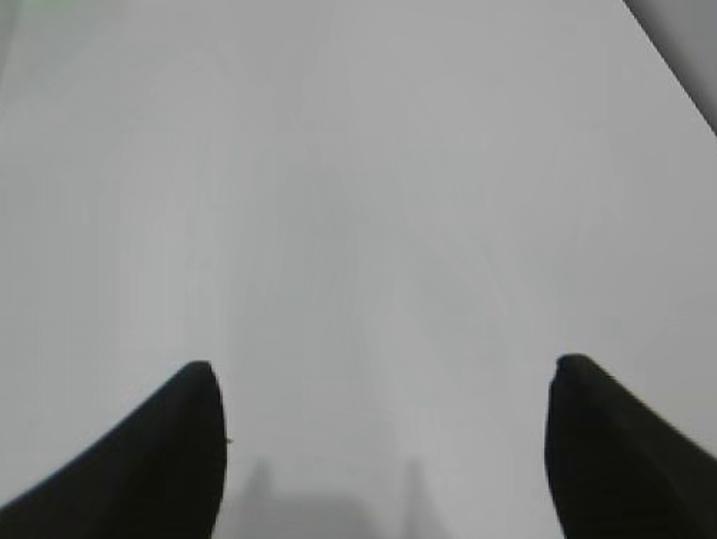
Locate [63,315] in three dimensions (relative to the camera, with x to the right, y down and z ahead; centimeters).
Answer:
(-13.6, 2.1, 33.5)

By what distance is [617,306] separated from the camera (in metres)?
0.33

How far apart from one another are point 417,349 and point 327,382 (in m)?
0.04

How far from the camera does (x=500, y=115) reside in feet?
1.34

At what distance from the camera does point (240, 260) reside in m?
0.35

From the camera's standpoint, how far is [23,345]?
1.070ft

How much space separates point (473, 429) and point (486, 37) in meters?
0.27

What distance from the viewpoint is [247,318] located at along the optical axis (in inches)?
13.03

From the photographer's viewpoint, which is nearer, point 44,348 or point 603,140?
point 44,348

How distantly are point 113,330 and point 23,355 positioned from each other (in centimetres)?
3.9

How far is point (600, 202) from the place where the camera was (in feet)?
1.20

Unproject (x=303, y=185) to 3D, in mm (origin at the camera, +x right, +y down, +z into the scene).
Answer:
(-29, -45, 379)

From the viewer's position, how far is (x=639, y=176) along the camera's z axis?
37.7 cm

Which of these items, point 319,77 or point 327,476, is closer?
point 327,476

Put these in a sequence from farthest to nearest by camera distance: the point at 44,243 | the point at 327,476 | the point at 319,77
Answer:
the point at 319,77 → the point at 44,243 → the point at 327,476

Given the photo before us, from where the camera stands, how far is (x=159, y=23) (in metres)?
0.47

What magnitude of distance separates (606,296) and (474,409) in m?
0.09

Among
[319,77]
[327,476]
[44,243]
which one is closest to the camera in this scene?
[327,476]

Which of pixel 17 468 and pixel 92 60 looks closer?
pixel 17 468

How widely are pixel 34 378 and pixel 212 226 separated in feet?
0.35

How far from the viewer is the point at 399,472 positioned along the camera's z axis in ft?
0.94

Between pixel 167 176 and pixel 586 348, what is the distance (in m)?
0.23

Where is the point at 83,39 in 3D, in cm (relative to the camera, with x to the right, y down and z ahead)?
(-17.3, -14.5, 45.7)
